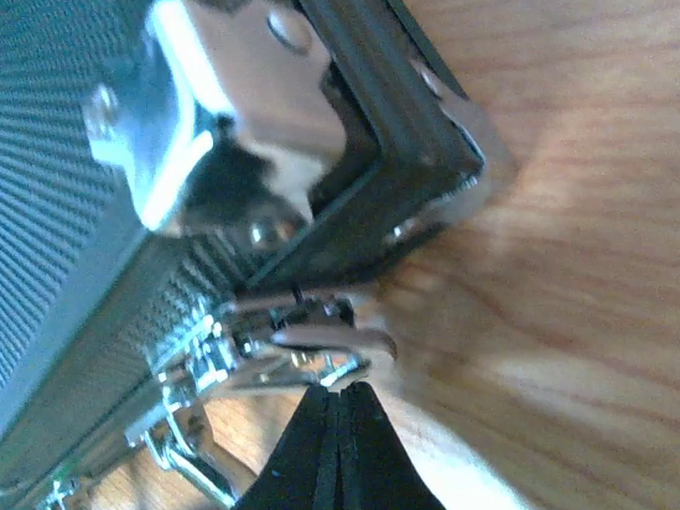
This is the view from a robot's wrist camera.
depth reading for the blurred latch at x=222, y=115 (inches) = 1.7
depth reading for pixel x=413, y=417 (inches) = 4.1
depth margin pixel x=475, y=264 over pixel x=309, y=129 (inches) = 1.7
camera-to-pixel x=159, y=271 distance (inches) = 2.4
